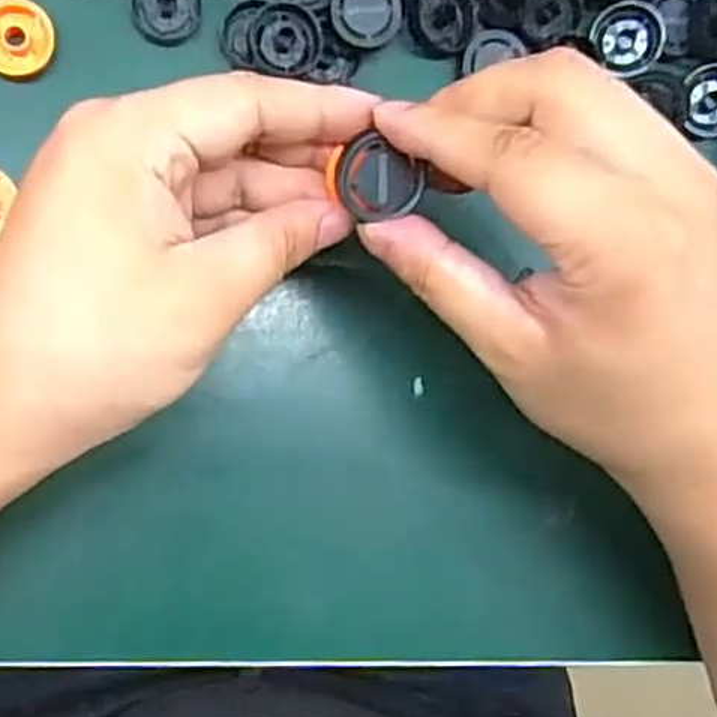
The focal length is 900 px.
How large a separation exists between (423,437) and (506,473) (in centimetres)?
3.4

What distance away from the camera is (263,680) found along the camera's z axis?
1.421ft

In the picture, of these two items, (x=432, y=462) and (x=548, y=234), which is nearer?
(x=548, y=234)

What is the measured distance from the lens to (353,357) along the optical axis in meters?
0.335

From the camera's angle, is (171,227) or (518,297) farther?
(518,297)

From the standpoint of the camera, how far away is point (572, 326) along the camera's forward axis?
0.241 meters

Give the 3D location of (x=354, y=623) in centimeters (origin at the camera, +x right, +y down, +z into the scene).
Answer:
(-0.1, 9.9, 33.2)

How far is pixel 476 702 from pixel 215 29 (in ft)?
1.222

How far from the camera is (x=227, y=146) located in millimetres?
237

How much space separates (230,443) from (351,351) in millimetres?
56

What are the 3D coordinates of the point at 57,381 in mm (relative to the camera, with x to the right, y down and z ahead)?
(-77, 6, 225)

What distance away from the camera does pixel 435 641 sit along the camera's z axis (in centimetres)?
33.7

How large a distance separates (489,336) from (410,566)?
0.118 m

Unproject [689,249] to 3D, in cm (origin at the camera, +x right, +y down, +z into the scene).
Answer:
(8.0, -2.6, 22.9)

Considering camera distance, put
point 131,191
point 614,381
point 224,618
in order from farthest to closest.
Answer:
point 224,618 > point 614,381 > point 131,191

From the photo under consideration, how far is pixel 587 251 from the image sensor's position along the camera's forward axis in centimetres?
22.8

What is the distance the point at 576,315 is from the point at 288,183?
0.093 metres

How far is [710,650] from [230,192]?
0.232m

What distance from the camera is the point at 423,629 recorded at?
0.337 metres

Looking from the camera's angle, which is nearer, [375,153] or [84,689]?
[375,153]

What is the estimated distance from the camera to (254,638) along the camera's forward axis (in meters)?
0.326

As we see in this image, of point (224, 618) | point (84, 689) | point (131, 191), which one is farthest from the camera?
point (84, 689)

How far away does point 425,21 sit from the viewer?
1.103 feet
